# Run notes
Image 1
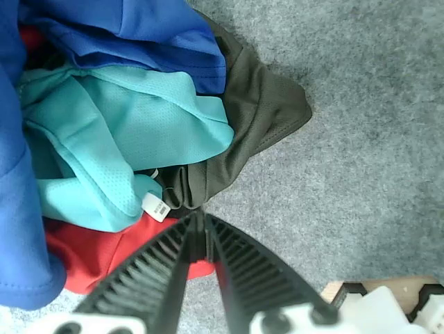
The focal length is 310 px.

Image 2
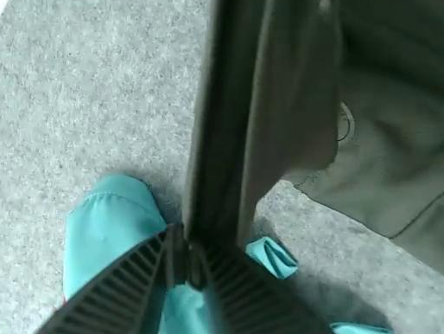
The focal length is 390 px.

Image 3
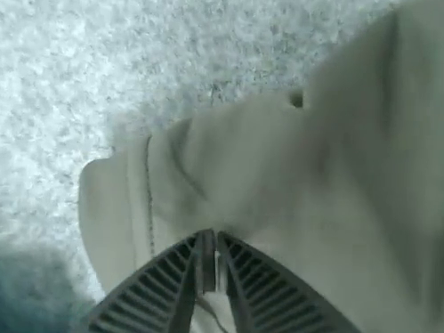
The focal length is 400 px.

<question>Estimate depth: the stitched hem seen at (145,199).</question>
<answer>~0.153 m</answer>
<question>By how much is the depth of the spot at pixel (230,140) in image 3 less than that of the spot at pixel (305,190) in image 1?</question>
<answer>0.082 m</answer>
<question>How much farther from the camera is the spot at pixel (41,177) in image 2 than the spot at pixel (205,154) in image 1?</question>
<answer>0.157 m</answer>
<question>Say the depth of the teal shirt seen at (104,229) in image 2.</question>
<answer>~0.236 m</answer>
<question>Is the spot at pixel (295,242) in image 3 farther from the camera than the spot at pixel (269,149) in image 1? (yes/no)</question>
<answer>no</answer>
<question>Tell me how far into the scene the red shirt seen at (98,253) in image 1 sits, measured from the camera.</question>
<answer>~0.175 m</answer>
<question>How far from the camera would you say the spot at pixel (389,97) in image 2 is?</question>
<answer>~0.201 m</answer>
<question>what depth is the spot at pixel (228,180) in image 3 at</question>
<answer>~0.149 m</answer>
